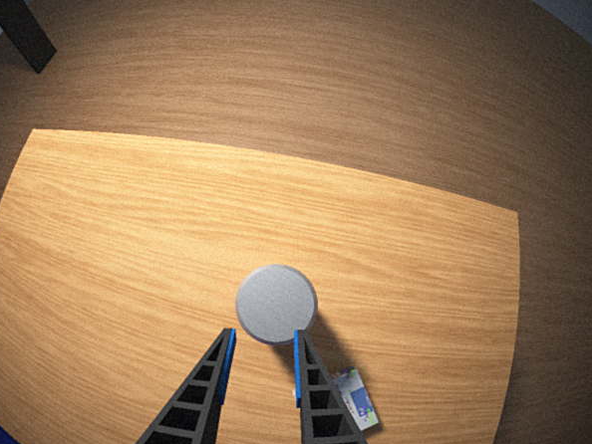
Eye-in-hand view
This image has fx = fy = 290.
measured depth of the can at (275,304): 0.241m
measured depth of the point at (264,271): 0.250m
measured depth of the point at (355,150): 1.197m
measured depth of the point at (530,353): 0.941m
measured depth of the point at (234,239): 0.369m
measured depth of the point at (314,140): 1.202m
